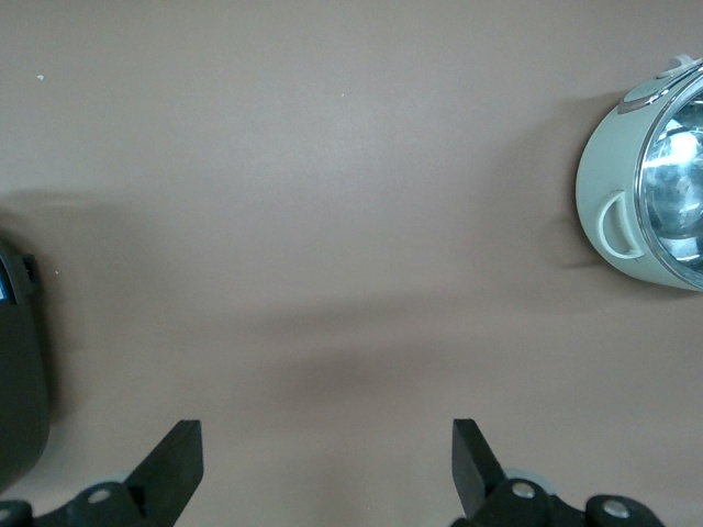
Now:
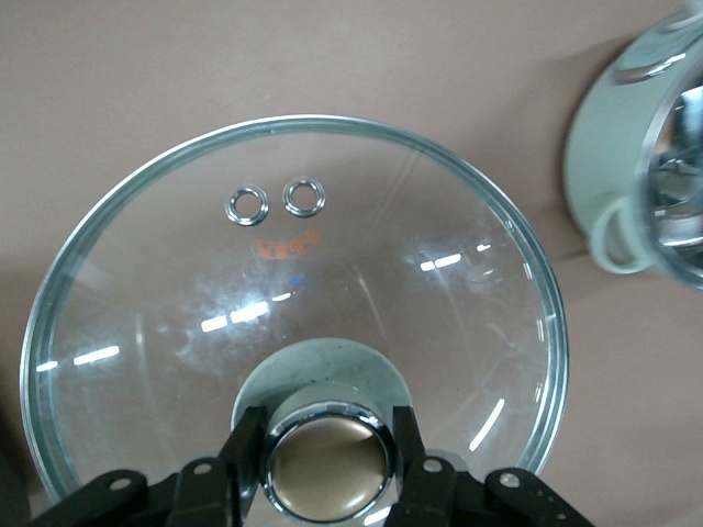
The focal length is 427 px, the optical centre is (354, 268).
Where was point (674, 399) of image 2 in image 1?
[667, 424]
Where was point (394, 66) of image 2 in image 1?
[446, 86]
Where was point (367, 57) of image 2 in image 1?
[426, 77]
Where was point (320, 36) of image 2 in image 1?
[392, 56]
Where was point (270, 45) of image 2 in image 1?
[353, 57]
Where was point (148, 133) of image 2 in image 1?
[244, 108]
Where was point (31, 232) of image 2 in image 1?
[128, 173]
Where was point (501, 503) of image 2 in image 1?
on the gripper
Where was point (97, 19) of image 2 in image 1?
[228, 19]
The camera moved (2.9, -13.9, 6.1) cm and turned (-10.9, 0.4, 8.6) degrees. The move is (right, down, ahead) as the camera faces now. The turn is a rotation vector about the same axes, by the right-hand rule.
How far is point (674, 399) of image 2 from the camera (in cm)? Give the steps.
In image 1: (667, 424)
Lens distortion: small
Without the rotation = (667, 424) rotated by (10.9, -0.4, -8.6) degrees = (663, 291)
Shift in y = 291 − 399 = -108 px
Pixels from centre = 291 − 268 = 23 px
Depth = (focal length × move down − pixels from centre × move ahead) ÷ shift = (427 × (-13.9) − 23 × 6.1) ÷ (-108) = (-5935.3 − 140.3) ÷ (-108) = -6075.6 ÷ (-108) = 56.3 cm
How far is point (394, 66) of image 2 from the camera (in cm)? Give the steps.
In image 1: (446, 86)
Lens distortion: small
Without the rotation = (446, 86) rotated by (10.9, -0.4, -8.6) degrees = (415, -33)
Shift in y = -33 − 66 = -99 px
Pixels from centre = -33 − 268 = -301 px
Depth = (focal length × move down − pixels from centre × move ahead) ÷ shift = (427 × (-13.9) − (-301) × 6.1) ÷ (-99) = (-5935.3 − (-1836.1)) ÷ (-99) = -4099.2 ÷ (-99) = 41.4 cm
